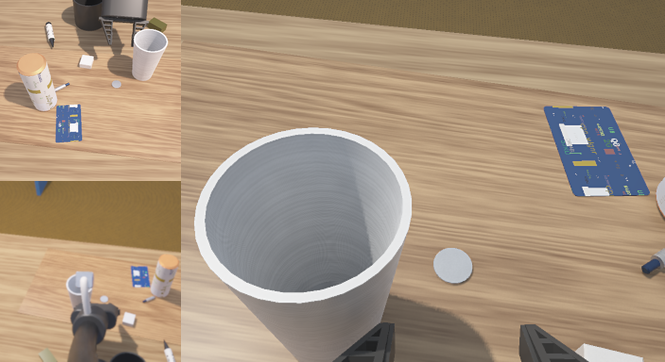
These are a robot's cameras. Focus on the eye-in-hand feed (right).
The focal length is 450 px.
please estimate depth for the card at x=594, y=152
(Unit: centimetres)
31.9 centimetres
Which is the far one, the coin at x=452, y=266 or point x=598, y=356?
The coin at x=452, y=266
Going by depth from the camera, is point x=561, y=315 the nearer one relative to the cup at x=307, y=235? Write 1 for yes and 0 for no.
0
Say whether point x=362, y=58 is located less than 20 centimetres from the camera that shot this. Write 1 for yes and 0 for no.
0
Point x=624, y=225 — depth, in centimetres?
28.3 centimetres
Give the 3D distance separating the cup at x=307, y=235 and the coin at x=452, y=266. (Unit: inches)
3.5 inches
